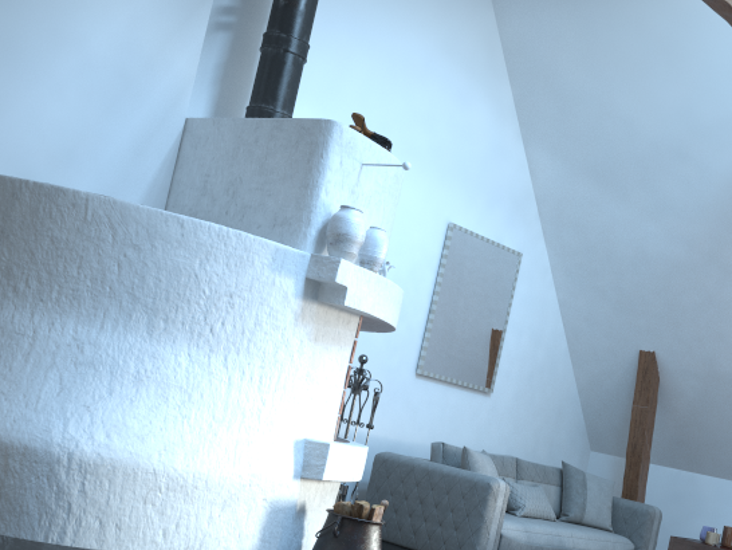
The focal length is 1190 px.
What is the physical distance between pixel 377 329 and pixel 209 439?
1.90 metres

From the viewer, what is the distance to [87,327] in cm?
568

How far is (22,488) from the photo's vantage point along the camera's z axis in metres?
5.20

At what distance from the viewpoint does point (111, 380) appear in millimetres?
5564

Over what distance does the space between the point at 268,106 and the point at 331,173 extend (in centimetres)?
106

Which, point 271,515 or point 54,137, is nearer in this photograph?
point 271,515

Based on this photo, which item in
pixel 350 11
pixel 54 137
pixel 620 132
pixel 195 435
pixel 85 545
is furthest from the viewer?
pixel 620 132

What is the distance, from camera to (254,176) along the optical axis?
21.6 ft

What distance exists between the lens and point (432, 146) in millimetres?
8952

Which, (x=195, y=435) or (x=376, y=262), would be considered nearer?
(x=195, y=435)

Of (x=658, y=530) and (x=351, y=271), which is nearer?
(x=351, y=271)

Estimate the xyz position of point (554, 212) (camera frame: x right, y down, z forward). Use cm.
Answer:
(157, -52, 987)

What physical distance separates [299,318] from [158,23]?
197 centimetres

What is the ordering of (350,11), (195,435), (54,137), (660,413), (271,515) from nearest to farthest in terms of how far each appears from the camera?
(195,435), (271,515), (54,137), (350,11), (660,413)

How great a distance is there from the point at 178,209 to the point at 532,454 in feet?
15.0

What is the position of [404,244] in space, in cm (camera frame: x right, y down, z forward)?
(28, -22, 881)

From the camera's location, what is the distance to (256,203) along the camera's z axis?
6.52 m

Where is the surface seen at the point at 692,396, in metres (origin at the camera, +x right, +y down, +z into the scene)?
(2.73, 1.01, 9.78)

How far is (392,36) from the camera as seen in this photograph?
336 inches

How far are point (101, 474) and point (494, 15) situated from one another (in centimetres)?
542

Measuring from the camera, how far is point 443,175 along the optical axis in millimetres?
9067

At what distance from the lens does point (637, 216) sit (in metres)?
9.31

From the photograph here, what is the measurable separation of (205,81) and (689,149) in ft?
11.8
